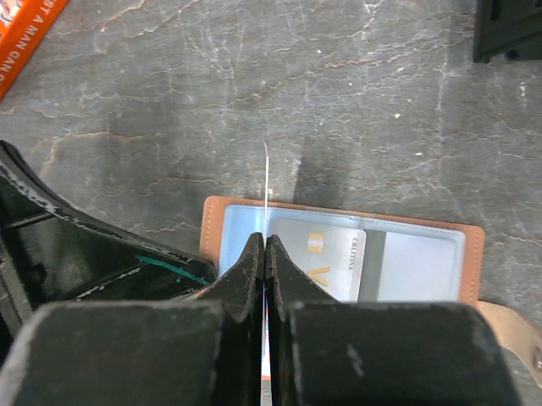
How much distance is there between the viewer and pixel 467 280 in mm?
184

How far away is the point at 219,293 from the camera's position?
0.085 m

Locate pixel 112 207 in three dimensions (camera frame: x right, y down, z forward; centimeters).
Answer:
(-11.5, 0.2, 24.1)

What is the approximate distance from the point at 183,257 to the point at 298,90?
0.123 metres

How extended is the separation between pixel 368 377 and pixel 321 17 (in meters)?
0.222

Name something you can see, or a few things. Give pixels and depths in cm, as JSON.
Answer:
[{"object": "credit card", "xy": [267, 194], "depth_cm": 21.1}, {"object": "card holder", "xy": [215, 222], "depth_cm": 22.1}]

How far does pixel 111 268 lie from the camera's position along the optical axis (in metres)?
0.154

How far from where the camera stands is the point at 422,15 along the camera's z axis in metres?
0.192

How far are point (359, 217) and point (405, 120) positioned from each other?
63mm

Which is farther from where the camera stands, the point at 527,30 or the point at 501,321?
the point at 501,321

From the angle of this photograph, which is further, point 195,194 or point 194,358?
point 195,194

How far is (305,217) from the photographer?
20.1cm

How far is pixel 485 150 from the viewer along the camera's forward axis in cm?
18.4

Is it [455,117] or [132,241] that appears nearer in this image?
[132,241]

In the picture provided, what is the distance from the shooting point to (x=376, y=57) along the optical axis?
198 millimetres

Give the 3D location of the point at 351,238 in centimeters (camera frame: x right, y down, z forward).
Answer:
(4.8, 2.0, 19.4)

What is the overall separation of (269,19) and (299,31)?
0.022 m

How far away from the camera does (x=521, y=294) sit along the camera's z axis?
179 mm
